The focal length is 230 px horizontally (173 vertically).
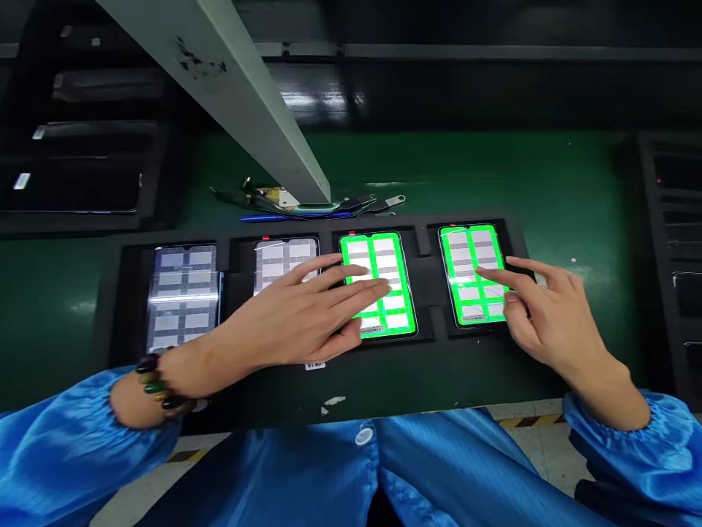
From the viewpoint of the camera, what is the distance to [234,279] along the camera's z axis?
31.0cm

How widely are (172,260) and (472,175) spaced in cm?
42.4

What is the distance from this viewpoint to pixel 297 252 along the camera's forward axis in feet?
0.971

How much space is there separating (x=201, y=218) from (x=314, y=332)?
0.865ft

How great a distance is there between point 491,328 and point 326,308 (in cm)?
20.1

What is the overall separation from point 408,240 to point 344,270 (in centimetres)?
12.3

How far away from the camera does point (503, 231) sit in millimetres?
259

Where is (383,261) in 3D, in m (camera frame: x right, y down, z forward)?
(0.041, -0.004, 0.279)

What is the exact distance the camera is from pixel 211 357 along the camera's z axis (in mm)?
204

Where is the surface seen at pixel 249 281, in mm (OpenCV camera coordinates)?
(-116, 28, 303)

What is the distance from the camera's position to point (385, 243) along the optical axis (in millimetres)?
282

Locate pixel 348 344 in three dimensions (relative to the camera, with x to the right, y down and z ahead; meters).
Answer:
(-0.001, 0.099, 0.217)

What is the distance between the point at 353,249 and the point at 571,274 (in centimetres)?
24.4

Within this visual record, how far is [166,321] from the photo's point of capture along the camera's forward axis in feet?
1.009

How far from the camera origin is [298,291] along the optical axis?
0.694 feet

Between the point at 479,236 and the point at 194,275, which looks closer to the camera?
the point at 479,236

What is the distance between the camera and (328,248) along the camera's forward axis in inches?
11.10

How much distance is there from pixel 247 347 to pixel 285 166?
0.213m

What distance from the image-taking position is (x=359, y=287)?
8.68 inches

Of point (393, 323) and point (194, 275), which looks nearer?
point (393, 323)
